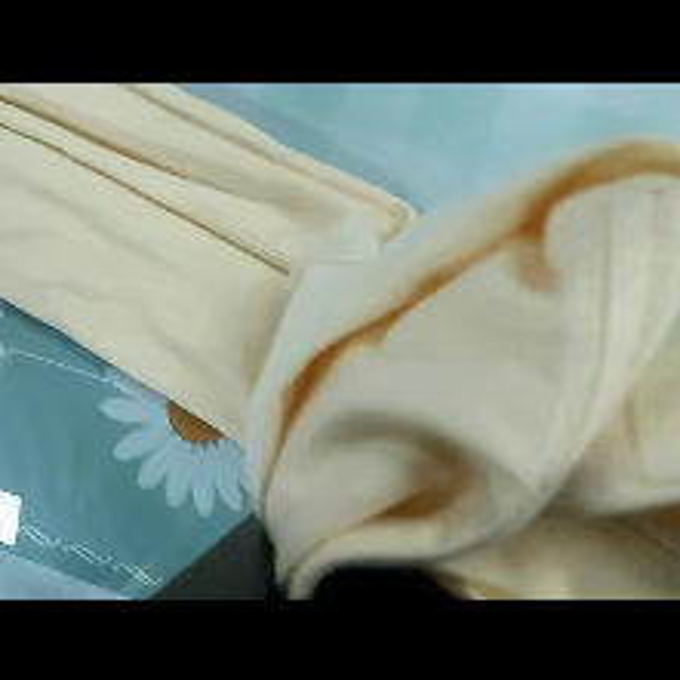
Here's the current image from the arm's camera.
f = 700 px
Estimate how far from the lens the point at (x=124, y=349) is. 0.415 m
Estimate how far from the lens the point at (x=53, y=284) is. 0.410 m
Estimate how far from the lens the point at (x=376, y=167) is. 0.388 m
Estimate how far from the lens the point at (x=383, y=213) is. 0.391 m
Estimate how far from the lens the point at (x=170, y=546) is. 0.445 m
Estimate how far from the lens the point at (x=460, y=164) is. 0.383 m
